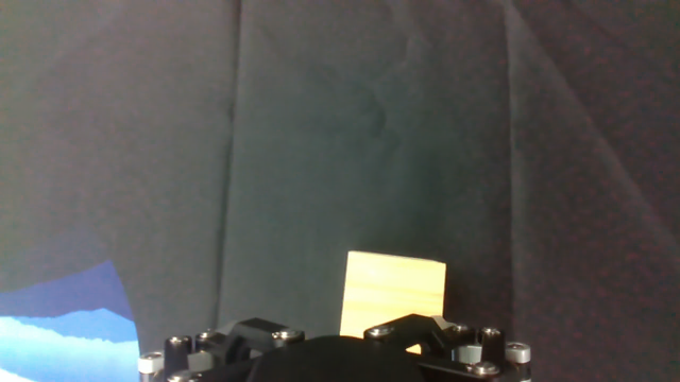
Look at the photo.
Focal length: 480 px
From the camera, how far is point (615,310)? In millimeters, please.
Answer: About 340 millimeters.
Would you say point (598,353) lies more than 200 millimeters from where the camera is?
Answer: Yes.
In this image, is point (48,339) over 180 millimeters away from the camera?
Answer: Yes.
